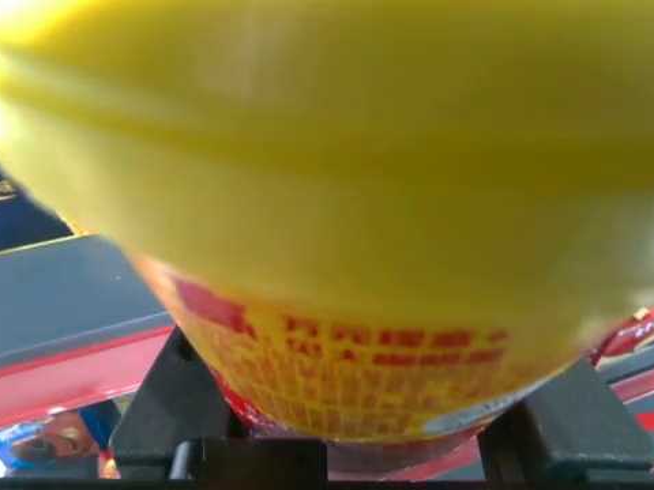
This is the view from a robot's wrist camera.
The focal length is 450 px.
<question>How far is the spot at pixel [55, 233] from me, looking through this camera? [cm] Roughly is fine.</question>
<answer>Around 35 centimetres.</answer>
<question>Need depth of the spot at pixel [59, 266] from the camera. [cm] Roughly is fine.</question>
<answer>Around 34 centimetres.</answer>
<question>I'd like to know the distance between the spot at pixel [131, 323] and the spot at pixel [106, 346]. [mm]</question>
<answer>Around 21 millimetres.</answer>
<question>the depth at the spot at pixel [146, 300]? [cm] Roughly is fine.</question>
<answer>Around 32 centimetres.</answer>
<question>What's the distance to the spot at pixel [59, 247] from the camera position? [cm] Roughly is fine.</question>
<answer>Around 36 centimetres.</answer>
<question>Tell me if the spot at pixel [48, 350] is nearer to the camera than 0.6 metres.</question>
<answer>Yes.</answer>
